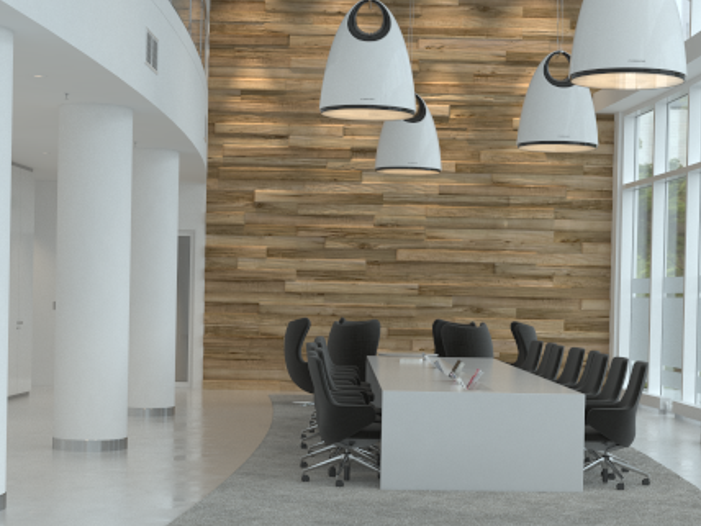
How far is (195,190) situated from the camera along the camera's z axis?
2210 cm

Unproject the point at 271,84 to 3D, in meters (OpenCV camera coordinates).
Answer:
(-1.19, -2.68, 22.06)

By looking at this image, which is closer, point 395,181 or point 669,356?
point 669,356

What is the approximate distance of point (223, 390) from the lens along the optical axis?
21694 mm

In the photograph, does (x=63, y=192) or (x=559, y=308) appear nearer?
(x=63, y=192)

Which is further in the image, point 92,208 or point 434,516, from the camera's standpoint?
point 92,208

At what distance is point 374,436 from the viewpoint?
35.5ft

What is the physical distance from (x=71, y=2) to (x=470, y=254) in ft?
41.1

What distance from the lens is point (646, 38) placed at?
413 inches

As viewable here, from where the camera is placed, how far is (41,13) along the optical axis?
30.7 feet

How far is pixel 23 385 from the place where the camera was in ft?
64.8

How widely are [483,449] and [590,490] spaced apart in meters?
0.87

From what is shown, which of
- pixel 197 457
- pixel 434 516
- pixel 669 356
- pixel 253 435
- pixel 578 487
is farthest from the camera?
pixel 669 356

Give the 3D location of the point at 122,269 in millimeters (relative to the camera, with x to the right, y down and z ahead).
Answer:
(-2055, 64, 13208)

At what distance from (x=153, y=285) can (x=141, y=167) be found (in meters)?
1.36

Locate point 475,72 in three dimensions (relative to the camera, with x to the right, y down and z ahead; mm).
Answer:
(1898, -2864, 21999)

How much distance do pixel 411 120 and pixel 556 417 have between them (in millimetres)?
8741

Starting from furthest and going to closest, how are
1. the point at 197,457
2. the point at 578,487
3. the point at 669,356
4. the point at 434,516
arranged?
the point at 669,356, the point at 197,457, the point at 578,487, the point at 434,516

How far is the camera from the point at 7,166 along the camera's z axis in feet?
31.1

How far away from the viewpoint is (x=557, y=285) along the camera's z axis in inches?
862

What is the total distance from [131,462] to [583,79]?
4.88 metres

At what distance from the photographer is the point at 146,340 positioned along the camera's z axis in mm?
16830

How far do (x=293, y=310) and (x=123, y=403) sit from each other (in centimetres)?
882
